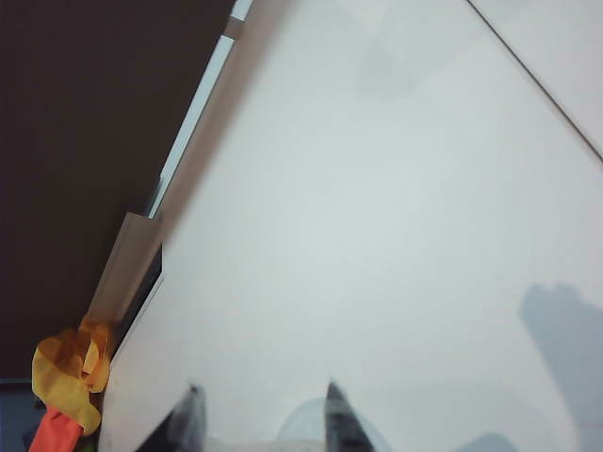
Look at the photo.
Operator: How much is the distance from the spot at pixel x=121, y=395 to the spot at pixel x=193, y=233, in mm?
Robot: 385
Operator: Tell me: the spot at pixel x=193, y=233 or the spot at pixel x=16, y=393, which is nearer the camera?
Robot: spot at pixel x=193, y=233
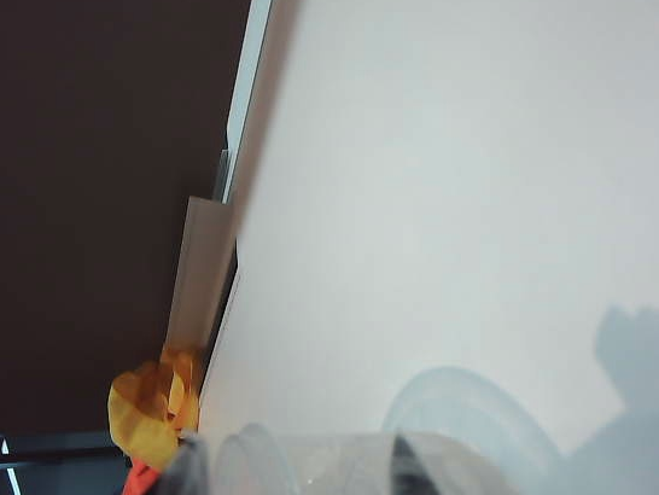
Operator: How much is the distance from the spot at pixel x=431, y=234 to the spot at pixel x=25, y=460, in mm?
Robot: 3644
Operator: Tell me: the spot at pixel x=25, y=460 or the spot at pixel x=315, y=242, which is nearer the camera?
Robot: spot at pixel x=315, y=242
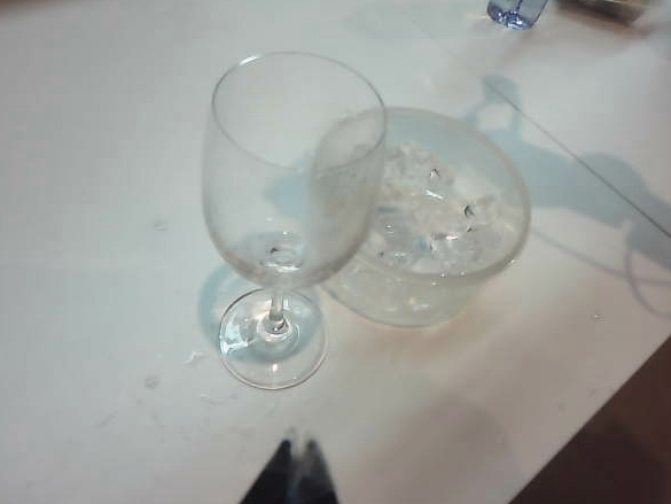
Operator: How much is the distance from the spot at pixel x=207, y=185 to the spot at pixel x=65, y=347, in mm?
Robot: 184
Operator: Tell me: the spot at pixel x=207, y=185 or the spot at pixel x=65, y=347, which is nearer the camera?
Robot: spot at pixel x=207, y=185
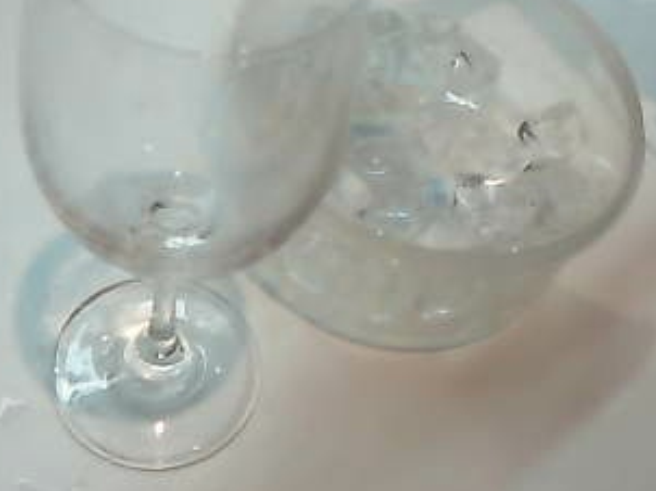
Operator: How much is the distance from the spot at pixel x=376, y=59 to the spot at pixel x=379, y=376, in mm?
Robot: 126
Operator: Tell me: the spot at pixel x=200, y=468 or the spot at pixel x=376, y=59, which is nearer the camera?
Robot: spot at pixel x=200, y=468
